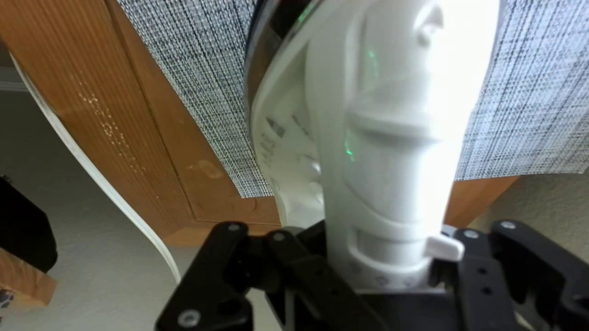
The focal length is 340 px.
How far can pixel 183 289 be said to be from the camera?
9.2 cm

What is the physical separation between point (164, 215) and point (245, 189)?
129 mm

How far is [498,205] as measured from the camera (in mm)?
380

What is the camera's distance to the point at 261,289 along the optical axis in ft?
0.32

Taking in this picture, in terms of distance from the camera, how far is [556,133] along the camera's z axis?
27.6 centimetres

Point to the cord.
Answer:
[116,198]

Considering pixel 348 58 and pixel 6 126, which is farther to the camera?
pixel 6 126

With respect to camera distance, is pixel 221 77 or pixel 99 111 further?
pixel 99 111

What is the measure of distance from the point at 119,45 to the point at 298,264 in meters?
0.20

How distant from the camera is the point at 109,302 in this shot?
0.66 meters

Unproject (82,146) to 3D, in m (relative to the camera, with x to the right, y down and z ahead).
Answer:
(-0.201, -0.020, 0.318)

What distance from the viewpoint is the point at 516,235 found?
4.50 inches

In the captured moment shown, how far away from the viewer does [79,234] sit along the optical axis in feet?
2.36

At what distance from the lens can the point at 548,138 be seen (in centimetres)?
28.0

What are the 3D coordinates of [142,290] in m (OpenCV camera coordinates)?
(-0.307, 0.247, 0.676)

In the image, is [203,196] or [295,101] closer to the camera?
[295,101]

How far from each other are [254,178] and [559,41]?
0.877 feet

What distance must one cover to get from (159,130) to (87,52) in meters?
0.08
